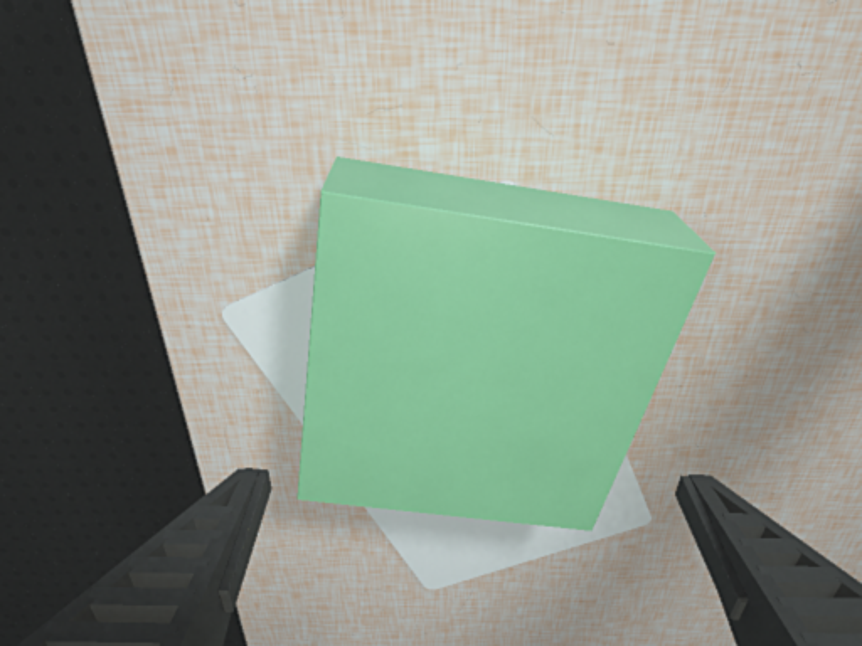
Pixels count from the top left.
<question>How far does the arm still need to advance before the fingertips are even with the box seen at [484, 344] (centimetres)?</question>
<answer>18 cm.</answer>
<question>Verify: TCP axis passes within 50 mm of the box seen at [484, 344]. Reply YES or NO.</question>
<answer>NO.</answer>
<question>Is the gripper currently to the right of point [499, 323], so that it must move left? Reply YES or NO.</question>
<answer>NO.</answer>
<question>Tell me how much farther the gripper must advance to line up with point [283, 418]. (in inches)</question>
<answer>9 in.</answer>
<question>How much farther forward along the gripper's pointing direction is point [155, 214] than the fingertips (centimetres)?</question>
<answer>24 cm.</answer>
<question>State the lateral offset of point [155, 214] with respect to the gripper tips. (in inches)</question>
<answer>Left: 7 in.</answer>
